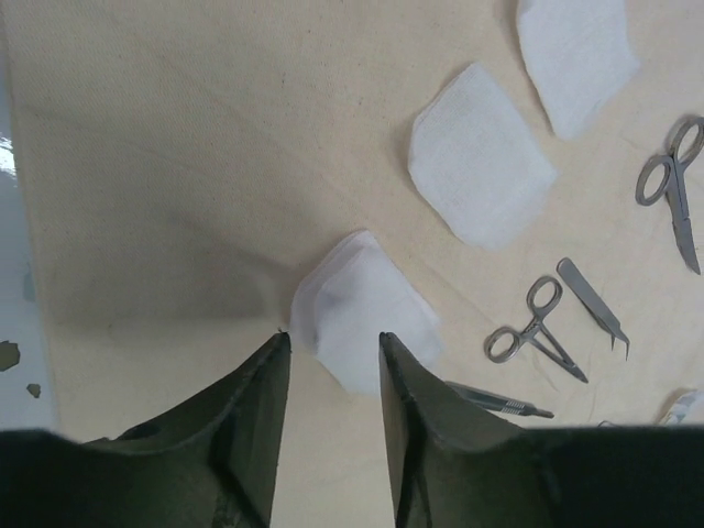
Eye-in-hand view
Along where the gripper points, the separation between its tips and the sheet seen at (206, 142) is 3.1cm.
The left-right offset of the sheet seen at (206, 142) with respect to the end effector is 3.7cm left.
